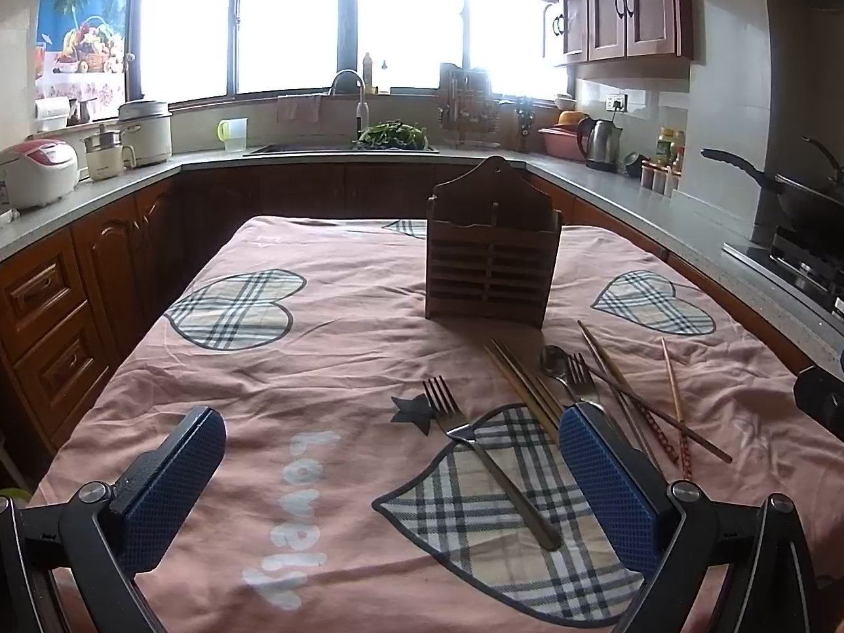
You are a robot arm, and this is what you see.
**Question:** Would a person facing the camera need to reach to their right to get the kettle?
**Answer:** no

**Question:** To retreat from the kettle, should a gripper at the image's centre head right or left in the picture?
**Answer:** left

